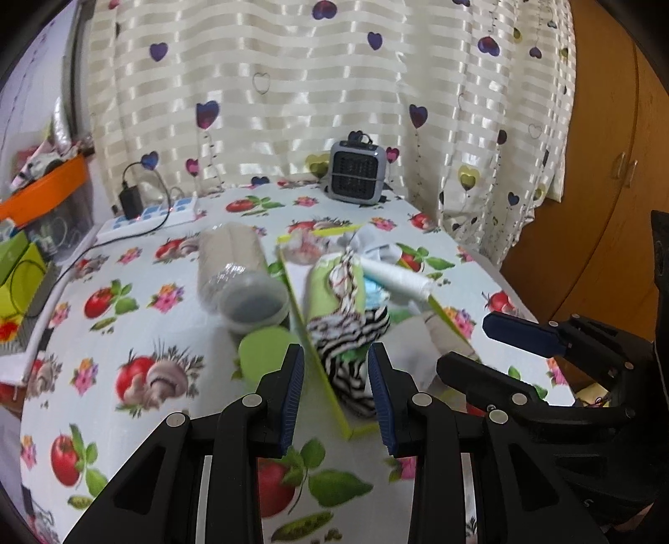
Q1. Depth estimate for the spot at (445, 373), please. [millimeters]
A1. 120 mm

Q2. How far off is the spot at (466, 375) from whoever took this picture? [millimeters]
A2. 109 mm

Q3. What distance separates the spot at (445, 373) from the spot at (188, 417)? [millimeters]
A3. 119 mm

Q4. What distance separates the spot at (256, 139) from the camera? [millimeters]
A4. 504 mm

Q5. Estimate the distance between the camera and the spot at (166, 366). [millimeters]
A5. 231 mm

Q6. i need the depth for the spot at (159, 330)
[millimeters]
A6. 264 mm

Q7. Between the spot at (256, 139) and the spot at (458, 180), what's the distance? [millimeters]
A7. 559 mm

